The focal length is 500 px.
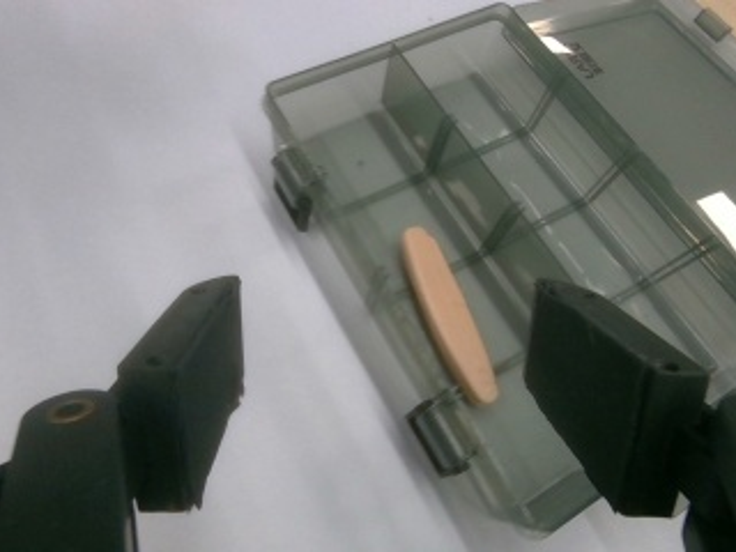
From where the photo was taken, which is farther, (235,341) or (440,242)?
(440,242)

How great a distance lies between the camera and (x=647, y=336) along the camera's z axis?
78mm

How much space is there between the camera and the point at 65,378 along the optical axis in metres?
0.193

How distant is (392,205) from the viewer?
238 mm

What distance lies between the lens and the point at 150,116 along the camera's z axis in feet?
0.803

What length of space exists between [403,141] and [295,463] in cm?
15.9

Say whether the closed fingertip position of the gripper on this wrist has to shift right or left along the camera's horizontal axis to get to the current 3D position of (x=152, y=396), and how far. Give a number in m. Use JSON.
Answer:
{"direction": "left", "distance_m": 0.031}

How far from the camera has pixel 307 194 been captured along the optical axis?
0.202 metres

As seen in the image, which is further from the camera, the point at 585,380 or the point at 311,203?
the point at 311,203

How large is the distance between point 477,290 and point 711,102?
182 millimetres

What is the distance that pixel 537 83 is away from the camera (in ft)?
0.815

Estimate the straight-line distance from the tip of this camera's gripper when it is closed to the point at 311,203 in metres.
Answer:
0.103

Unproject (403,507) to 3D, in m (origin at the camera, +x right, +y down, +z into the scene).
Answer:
(0.013, 0.087, 0.189)

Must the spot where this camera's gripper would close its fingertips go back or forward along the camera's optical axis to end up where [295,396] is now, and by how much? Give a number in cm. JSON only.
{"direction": "forward", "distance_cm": 8.7}

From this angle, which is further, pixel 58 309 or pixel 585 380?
pixel 58 309

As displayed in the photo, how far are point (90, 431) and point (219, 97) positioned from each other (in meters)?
0.227

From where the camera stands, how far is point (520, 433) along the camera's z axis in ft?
0.669

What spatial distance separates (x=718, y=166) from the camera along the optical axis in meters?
0.267

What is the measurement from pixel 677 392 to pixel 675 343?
182mm

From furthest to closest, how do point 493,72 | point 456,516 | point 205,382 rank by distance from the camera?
point 493,72 → point 456,516 → point 205,382

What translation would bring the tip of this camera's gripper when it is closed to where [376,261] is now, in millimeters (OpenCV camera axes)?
(0, -12, 70)

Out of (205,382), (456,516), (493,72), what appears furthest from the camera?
(493,72)

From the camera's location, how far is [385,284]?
0.182 meters

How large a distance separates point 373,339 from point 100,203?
0.460 feet

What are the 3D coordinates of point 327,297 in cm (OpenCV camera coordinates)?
(-1.8, 1.0, 21.8)

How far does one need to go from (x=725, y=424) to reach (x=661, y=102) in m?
0.268

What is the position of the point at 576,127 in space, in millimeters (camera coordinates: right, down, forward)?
(98, -70, 241)
